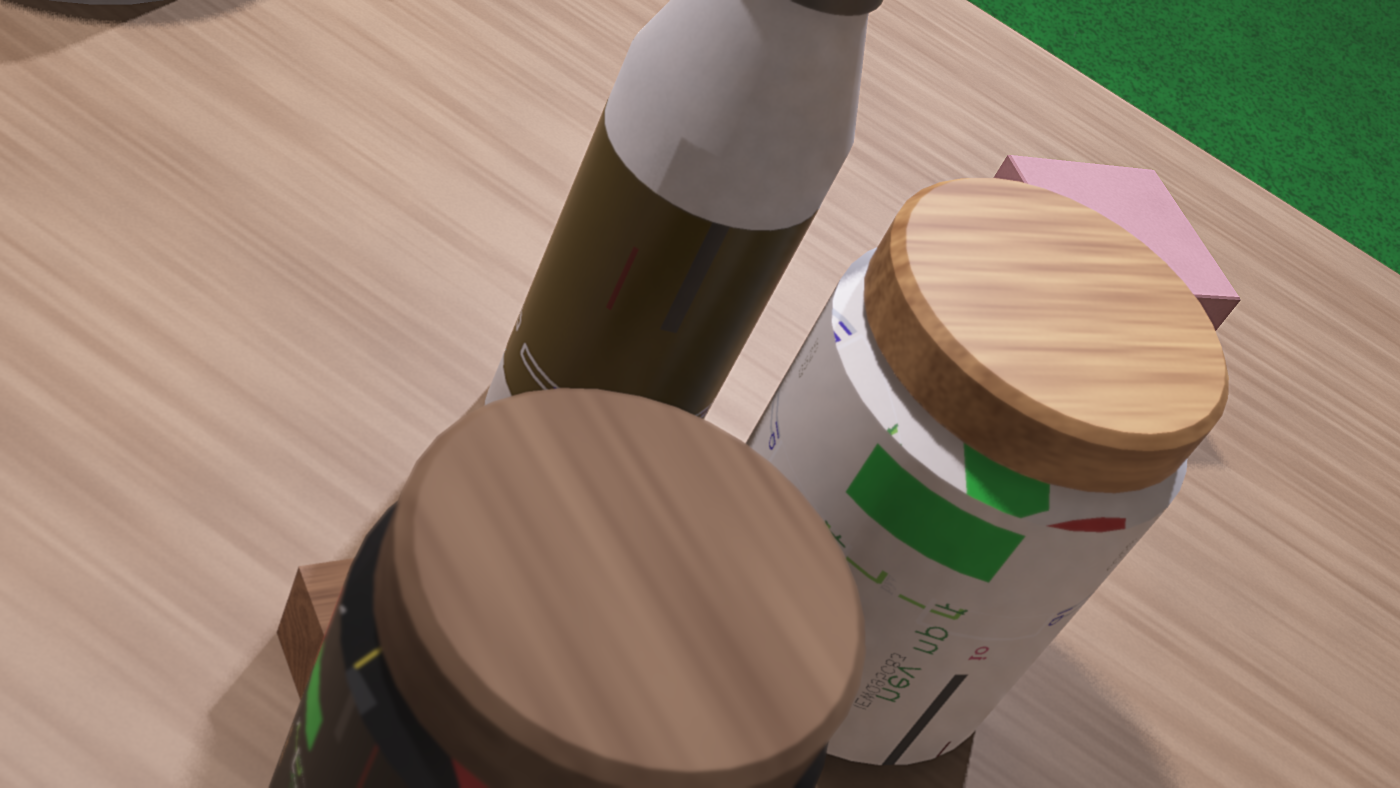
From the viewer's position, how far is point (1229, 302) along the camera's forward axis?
423 mm

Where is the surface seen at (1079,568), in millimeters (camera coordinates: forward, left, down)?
(298, -66, 30)

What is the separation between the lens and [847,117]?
1.005 ft

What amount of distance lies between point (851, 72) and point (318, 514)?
134 mm

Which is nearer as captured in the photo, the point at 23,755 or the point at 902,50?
the point at 23,755

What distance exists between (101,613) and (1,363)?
6.1 cm

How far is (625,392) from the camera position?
0.339 meters

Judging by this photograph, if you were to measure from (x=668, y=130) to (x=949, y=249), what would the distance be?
0.175 feet

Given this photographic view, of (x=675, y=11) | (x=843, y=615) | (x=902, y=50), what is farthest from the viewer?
(x=902, y=50)

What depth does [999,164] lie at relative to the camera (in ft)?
1.704

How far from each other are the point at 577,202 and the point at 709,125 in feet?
0.131

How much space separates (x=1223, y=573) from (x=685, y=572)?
0.792ft

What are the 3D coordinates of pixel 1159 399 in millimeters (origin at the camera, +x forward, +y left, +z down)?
(287, -77, 1)

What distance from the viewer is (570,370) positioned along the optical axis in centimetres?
34.0

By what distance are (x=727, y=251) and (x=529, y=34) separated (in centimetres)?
18.5

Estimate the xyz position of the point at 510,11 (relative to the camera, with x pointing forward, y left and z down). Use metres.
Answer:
(0.479, 0.053, -0.107)

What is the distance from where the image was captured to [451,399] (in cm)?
37.0

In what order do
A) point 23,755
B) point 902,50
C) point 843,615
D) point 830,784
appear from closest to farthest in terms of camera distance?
point 843,615
point 23,755
point 830,784
point 902,50

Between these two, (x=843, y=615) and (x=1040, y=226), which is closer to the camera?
(x=843, y=615)

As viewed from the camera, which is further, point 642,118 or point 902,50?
point 902,50

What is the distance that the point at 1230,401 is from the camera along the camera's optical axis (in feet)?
1.568

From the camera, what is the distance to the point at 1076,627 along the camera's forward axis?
39.3 cm

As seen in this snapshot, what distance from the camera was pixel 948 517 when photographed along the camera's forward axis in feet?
0.945
